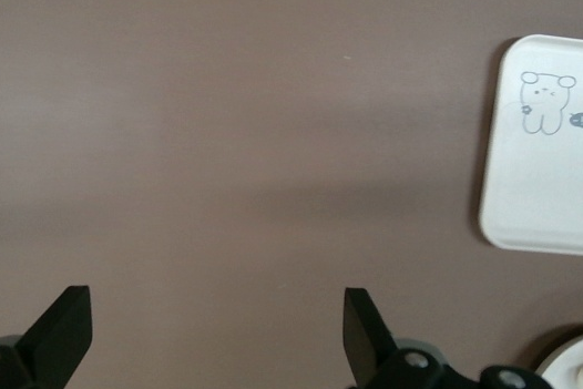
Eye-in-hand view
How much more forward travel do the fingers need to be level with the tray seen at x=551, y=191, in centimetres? 28
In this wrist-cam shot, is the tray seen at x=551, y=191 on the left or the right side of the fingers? right
